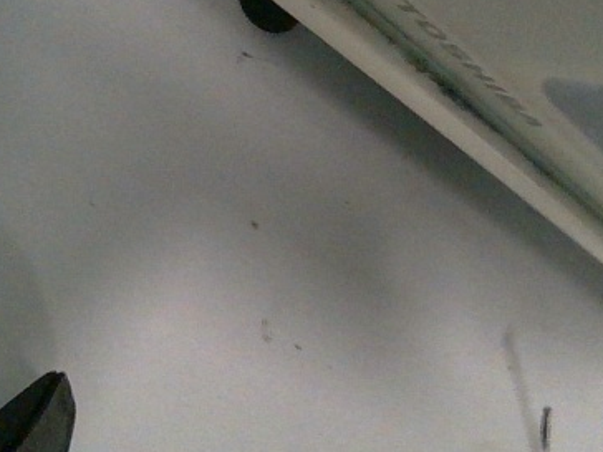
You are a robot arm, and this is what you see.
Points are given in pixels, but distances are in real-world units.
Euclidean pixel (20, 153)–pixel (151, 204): 2.7 cm
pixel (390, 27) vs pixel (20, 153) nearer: Pixel (20, 153)
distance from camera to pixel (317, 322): 15.2 cm
